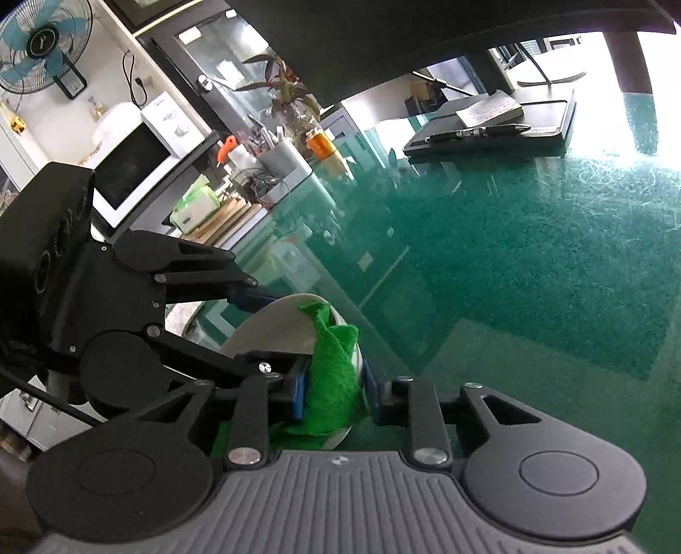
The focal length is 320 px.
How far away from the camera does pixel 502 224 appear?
0.219 m

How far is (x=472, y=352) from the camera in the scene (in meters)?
0.167

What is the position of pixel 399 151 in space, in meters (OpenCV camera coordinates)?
(0.085, -0.210, 0.438)

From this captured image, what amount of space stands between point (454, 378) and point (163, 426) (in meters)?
0.147

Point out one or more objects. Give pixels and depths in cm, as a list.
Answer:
- cloth (333, 366): 12.0 cm
- microwave (133, 171): 85.0 cm
- bowl (272, 328): 20.8 cm

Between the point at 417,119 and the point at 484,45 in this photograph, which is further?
the point at 417,119

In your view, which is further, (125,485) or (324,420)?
(324,420)

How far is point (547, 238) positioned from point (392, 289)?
0.125 meters

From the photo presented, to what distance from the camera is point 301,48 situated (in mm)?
377

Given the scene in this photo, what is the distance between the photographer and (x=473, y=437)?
68 mm

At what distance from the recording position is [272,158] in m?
0.604

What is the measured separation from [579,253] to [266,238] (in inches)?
17.52

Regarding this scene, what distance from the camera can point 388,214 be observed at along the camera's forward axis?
1.069 feet

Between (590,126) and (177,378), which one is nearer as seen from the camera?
(177,378)

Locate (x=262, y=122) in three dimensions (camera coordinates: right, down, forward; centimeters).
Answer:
(-16.6, -34.6, 56.5)

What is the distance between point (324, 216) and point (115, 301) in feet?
1.035

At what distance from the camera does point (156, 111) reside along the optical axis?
79.8cm

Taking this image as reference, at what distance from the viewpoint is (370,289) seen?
0.259 metres
